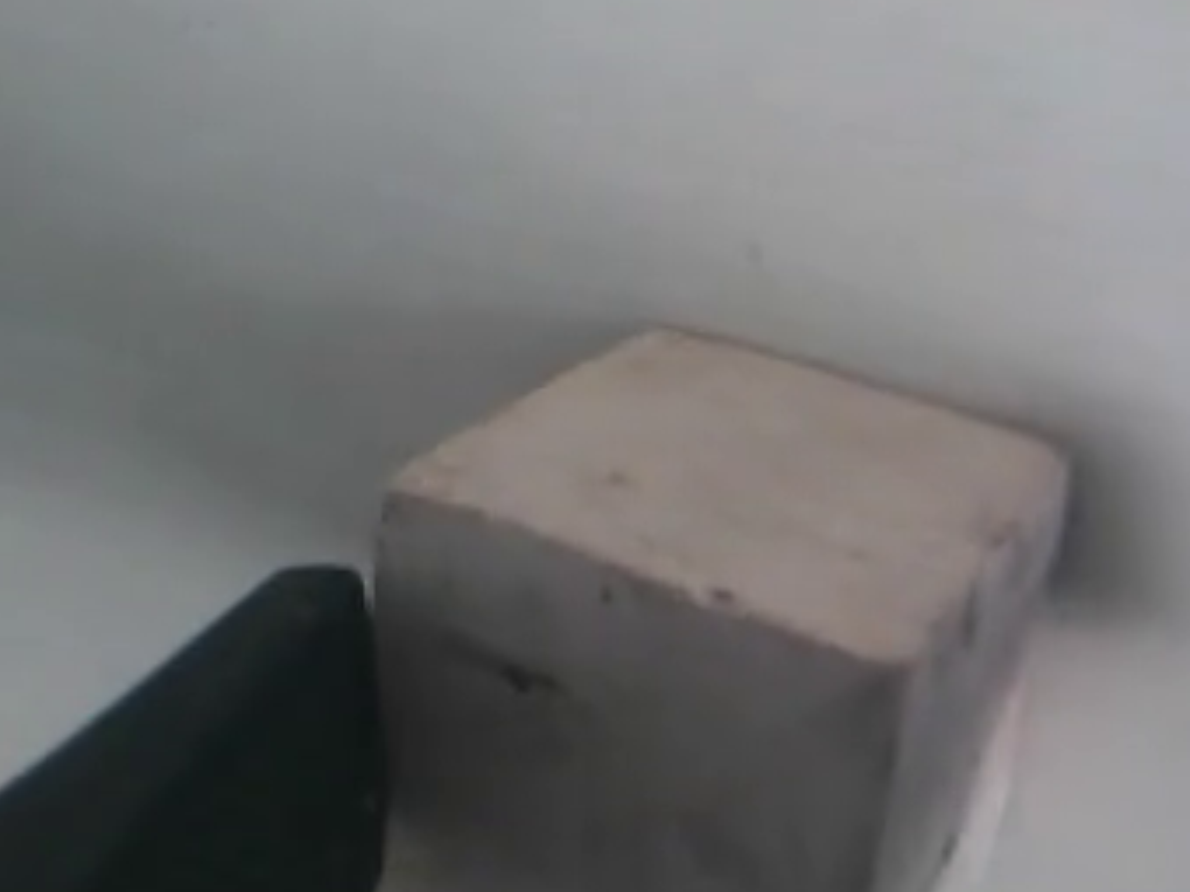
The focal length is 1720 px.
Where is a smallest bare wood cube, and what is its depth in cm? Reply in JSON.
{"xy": [708, 603], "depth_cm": 10.6}
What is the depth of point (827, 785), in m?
0.10
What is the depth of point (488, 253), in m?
0.15
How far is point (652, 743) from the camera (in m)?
0.11
